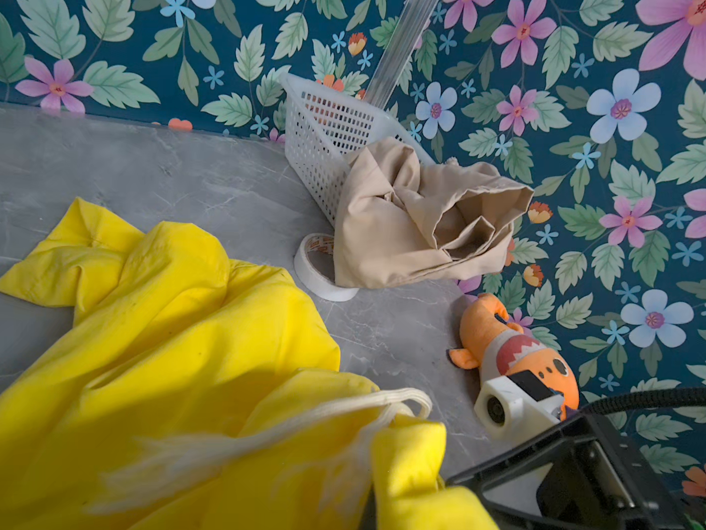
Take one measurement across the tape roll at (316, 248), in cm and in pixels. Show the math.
Physical span ≈ 8.6 cm
Opposite edges: (305, 236), (336, 301)
Span in the image = √((336 - 305)² + (301 - 236)²) = 72 px
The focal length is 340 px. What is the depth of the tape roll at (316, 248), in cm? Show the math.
Distance from the camera = focal length · physical span / span in the image = 340 · 8.6 / 72 = 40.6 cm
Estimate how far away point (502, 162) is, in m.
0.596
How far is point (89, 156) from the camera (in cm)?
35.2
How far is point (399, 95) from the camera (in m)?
0.675
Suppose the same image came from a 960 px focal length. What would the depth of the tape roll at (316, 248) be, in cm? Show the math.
Distance from the camera = focal length · physical span / span in the image = 960 · 8.6 / 72 = 114.7 cm
